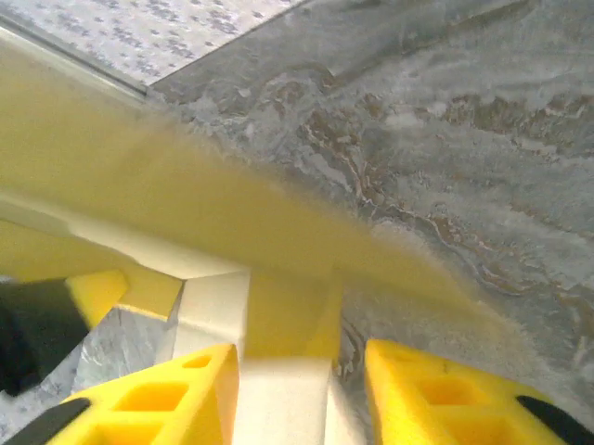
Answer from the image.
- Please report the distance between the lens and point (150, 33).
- 58.1 cm.
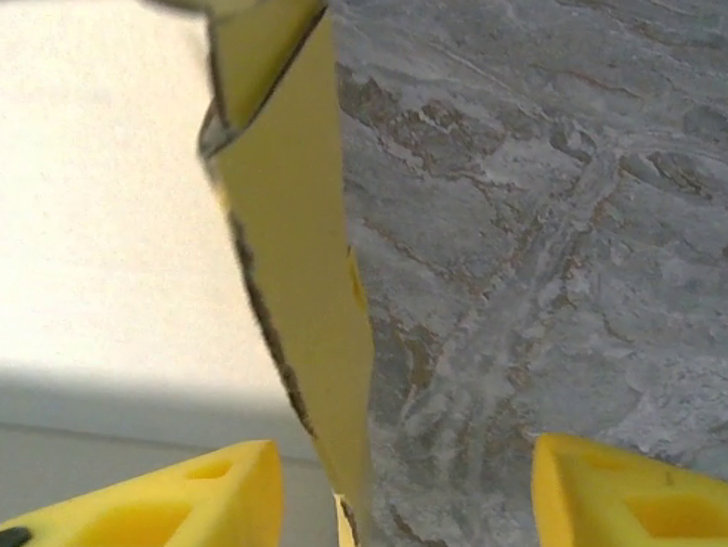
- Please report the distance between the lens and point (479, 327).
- 29.5 cm.
